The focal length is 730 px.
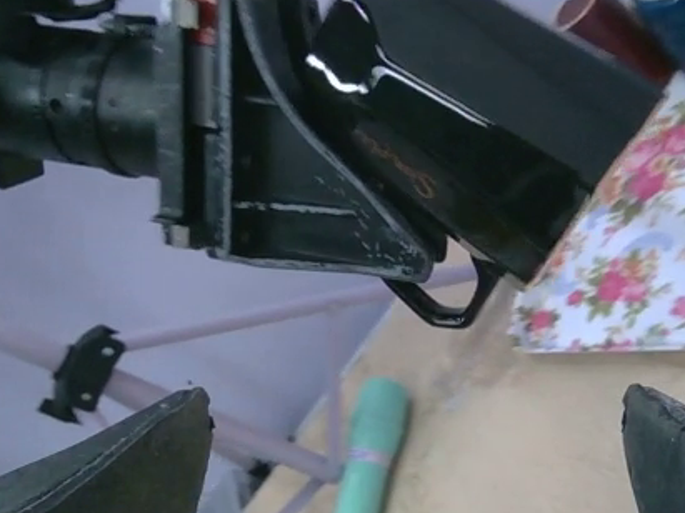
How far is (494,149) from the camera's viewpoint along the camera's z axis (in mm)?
226

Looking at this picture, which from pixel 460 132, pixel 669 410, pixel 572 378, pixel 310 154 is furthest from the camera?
pixel 572 378

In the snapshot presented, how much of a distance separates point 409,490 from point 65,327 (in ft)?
1.123

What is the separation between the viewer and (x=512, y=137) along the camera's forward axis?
22.3cm

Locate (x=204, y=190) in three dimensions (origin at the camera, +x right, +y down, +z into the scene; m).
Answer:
(-0.052, -0.025, 0.286)

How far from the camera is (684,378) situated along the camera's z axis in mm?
398

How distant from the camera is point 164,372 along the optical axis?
0.720 metres

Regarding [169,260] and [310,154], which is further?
[169,260]

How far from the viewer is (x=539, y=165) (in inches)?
8.80

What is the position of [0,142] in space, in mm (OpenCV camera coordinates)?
(-139, -46, 317)

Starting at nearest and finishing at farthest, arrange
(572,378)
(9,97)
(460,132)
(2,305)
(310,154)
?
(460,132)
(310,154)
(9,97)
(572,378)
(2,305)

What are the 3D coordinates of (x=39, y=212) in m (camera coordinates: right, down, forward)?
(-0.247, -0.035, 0.627)

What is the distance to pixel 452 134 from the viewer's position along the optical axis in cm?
23.0

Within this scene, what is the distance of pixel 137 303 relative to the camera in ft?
2.238

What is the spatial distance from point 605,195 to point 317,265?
31.7cm

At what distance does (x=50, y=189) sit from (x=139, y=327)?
0.147m

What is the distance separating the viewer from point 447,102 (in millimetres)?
227

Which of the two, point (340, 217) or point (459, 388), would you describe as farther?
point (459, 388)

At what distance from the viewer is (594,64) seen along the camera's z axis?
237 mm

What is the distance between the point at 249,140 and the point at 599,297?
0.982 ft

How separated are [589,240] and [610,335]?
0.087 m

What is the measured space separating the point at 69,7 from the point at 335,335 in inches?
19.10

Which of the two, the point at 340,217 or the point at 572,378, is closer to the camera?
the point at 340,217
